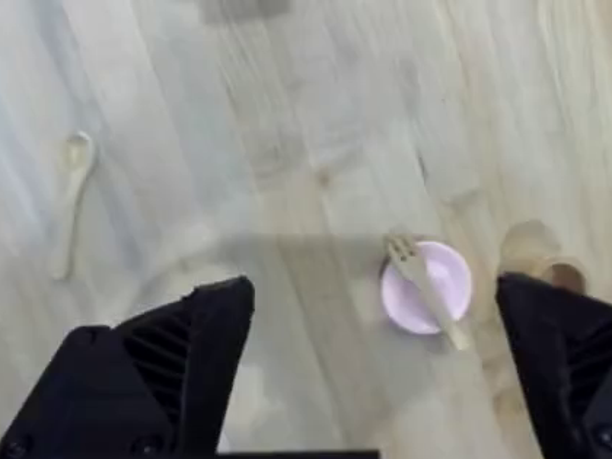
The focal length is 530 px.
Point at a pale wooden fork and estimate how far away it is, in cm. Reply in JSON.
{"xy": [405, 255], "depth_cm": 44.2}
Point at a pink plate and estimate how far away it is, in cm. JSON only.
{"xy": [448, 268], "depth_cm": 46.0}
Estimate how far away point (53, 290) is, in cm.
40.3
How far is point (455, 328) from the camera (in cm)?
45.4
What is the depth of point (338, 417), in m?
0.457
